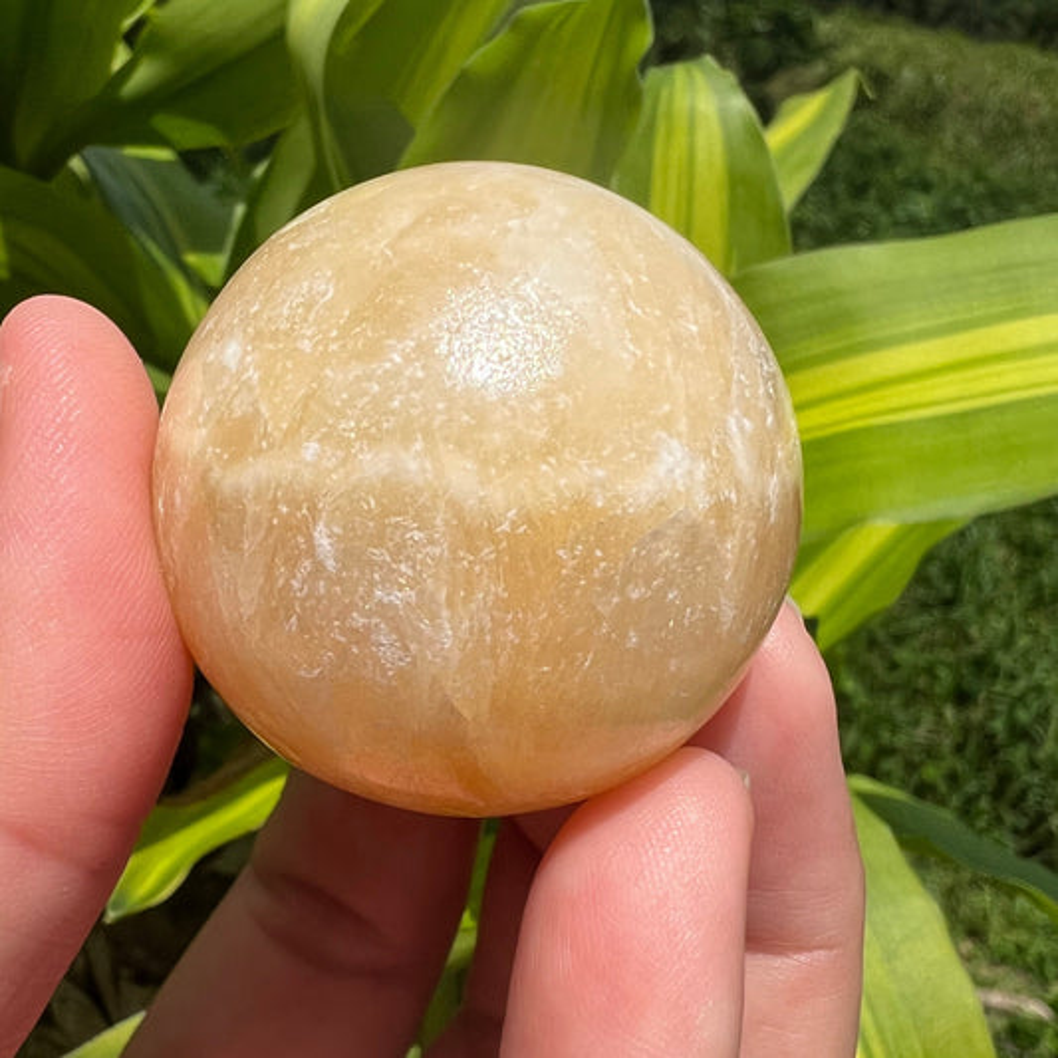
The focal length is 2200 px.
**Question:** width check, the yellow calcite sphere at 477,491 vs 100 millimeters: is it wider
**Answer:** no

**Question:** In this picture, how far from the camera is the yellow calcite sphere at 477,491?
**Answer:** About 18.4 centimeters from the camera.

